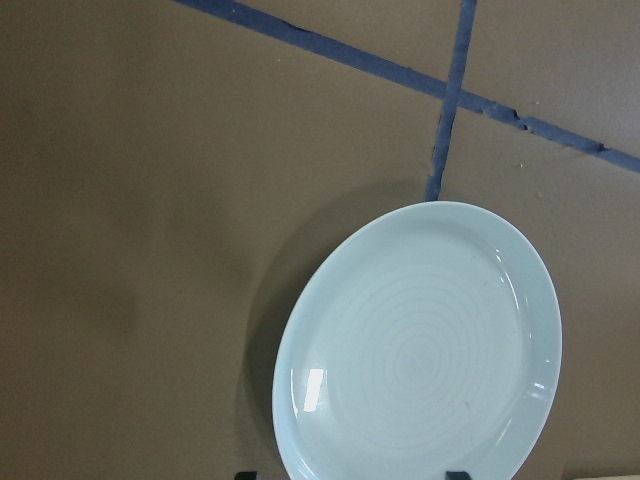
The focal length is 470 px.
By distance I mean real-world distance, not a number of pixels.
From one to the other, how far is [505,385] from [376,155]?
17.4cm

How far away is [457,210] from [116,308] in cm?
18.0

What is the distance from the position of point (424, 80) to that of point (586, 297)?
0.643ft

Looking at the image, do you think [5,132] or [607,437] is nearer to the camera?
[5,132]

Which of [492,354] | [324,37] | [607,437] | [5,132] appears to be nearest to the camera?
[5,132]

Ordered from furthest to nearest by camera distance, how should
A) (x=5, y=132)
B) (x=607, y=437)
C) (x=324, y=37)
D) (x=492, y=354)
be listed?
(x=607, y=437) → (x=492, y=354) → (x=324, y=37) → (x=5, y=132)

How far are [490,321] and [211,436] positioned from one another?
7.04 inches

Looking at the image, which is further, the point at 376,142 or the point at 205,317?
the point at 376,142

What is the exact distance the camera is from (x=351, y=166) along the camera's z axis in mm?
248

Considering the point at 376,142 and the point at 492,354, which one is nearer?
the point at 376,142

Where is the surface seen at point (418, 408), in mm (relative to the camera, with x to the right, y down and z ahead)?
(58, 99, 277)

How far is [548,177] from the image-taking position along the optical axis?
30.4 cm

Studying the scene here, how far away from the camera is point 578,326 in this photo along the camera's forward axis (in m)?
0.329

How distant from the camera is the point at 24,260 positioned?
19.4 cm

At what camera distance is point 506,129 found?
28.6cm

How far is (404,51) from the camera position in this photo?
25.4 centimetres

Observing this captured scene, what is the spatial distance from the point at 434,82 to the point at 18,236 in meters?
0.221

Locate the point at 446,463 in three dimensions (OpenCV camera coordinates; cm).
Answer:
(7.8, 13.7, 28.8)

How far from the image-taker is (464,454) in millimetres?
293

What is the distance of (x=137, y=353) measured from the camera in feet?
0.705

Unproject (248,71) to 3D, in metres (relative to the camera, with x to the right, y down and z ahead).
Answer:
(-0.034, -0.082, 0.222)

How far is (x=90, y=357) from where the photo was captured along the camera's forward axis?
20.7 centimetres
